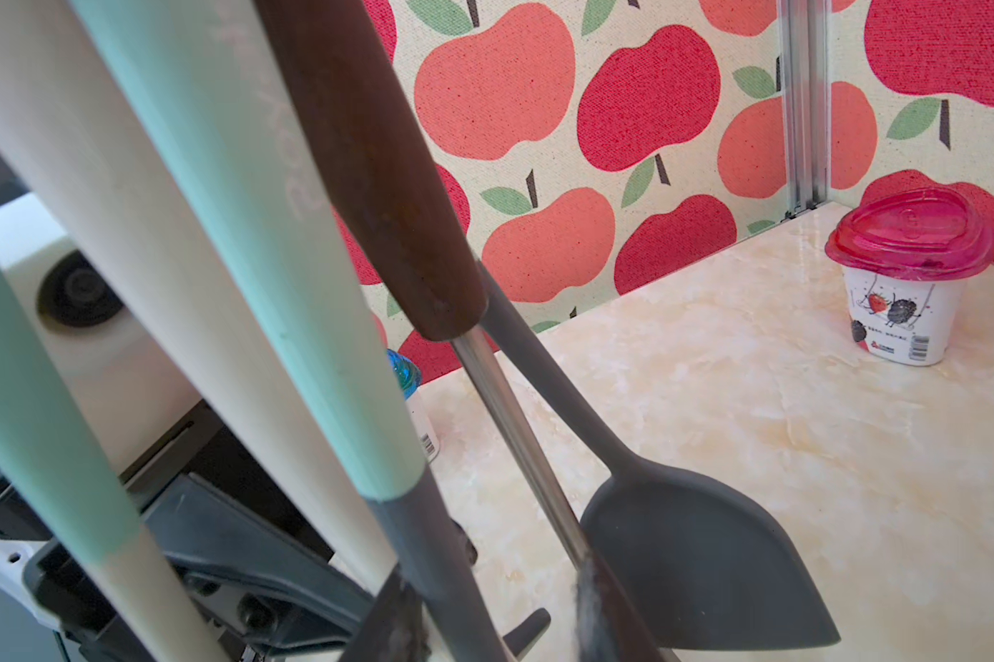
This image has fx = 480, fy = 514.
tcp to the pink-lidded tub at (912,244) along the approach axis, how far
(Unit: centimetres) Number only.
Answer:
27.0
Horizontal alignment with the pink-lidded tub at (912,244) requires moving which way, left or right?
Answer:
right
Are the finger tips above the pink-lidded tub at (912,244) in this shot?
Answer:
no
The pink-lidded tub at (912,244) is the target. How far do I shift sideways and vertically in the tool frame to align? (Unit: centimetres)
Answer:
right by 29.9, then down by 2.7
